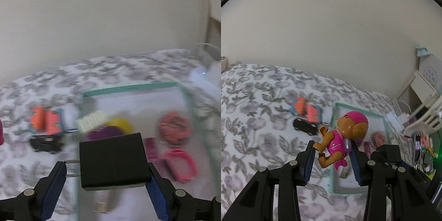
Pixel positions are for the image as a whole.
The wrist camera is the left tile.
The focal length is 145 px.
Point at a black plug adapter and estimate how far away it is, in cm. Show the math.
Location: (113, 162)
Edge pixels: (80, 168), (146, 158)
Span in the image = sqrt((146 - 80)**2 + (168 - 158)**2) = 67 px
Actual span ~ 4.9 cm
Depth = focal length * actual span / span in the image = 145 * 4.9 / 67 = 10.6 cm
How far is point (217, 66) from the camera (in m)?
0.247
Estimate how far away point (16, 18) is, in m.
0.331
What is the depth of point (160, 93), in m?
0.323
